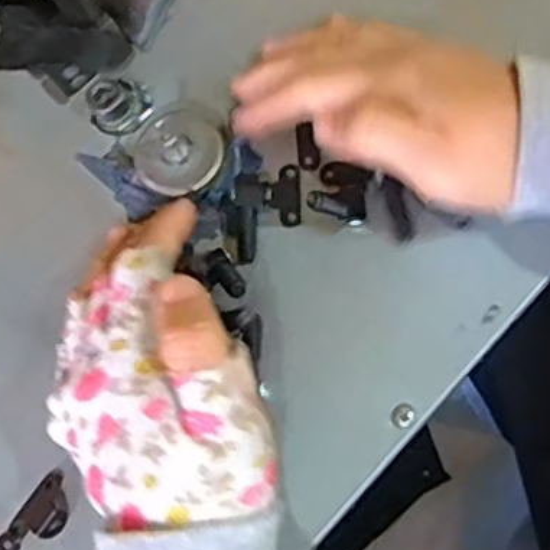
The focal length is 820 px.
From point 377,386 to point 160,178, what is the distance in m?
0.130

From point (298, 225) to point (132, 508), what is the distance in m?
0.138

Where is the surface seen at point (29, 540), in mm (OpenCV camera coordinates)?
(-97, 104, 352)

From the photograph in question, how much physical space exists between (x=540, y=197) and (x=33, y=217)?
0.229m

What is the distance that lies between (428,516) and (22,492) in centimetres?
60.8

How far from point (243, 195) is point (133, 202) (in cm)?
5.3

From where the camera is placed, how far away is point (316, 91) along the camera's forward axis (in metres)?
0.330

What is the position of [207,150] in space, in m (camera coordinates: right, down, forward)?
(-0.030, -0.056, 0.364)

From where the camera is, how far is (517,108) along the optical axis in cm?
29.5

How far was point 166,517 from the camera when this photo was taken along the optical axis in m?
0.280

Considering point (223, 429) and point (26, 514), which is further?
point (26, 514)

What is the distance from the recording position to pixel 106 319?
12.39 inches

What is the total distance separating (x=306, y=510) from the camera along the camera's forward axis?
0.341 m

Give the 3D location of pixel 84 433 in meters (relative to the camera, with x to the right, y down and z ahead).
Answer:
(-0.067, 0.055, 0.305)

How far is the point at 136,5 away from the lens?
257 millimetres

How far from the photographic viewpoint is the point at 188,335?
28.0 centimetres

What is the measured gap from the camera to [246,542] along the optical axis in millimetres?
285

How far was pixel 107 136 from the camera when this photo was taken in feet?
1.289

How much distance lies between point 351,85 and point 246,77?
0.239 feet

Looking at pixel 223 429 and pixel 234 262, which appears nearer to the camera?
pixel 223 429
